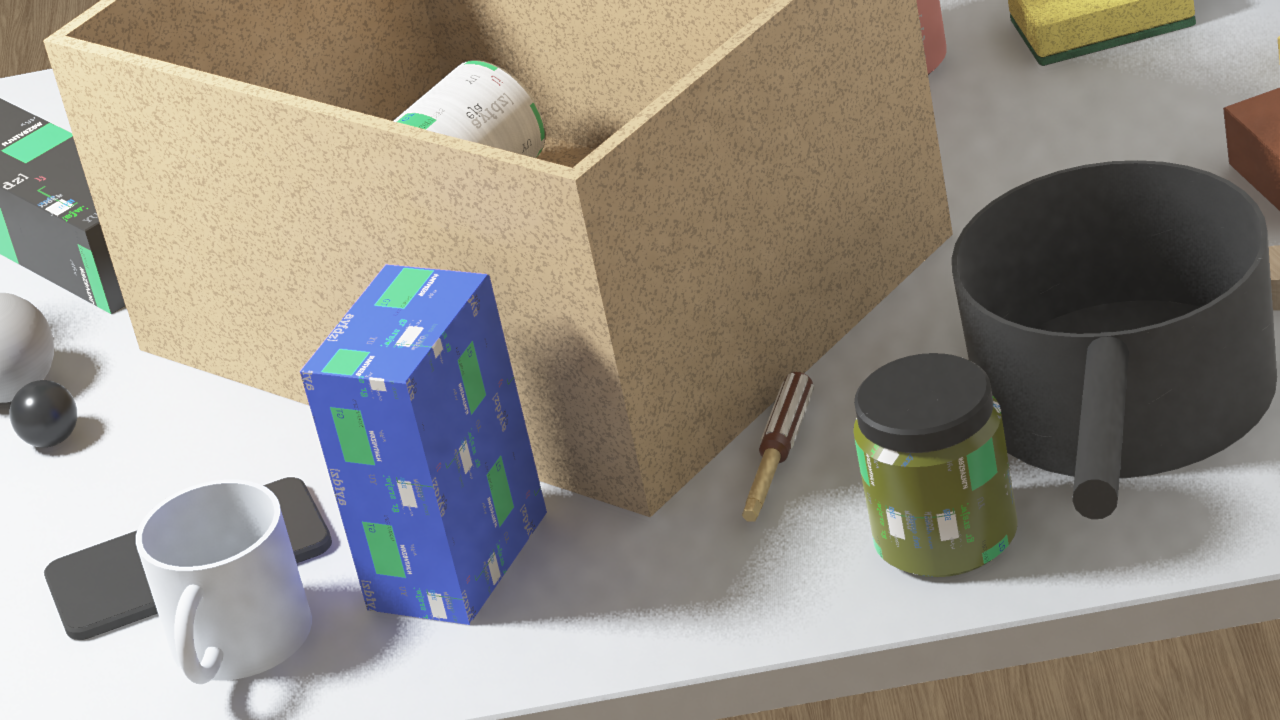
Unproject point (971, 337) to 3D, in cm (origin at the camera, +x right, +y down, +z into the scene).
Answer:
(17.9, -1.2, 198.4)

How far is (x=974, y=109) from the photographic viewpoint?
2.31 m

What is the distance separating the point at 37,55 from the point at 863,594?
2.77 metres

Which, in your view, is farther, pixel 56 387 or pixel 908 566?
pixel 56 387

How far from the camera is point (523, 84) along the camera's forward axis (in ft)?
7.71

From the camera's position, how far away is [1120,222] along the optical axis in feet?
6.79

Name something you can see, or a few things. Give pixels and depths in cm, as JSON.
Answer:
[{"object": "screwdriver", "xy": [779, 437], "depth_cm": 202.8}, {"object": "ball", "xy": [43, 413], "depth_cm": 215.4}]

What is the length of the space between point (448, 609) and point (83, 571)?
228 mm

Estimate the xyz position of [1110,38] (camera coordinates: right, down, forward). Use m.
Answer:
(0.298, -0.204, 2.334)

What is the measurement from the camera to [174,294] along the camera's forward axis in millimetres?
2190

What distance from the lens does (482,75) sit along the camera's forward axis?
88.65 inches

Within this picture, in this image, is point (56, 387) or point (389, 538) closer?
point (389, 538)

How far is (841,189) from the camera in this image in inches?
82.21

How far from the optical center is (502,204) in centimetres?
194.2

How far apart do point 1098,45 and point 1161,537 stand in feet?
1.66

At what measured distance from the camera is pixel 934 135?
2.15 meters

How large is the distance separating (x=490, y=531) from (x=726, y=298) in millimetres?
186
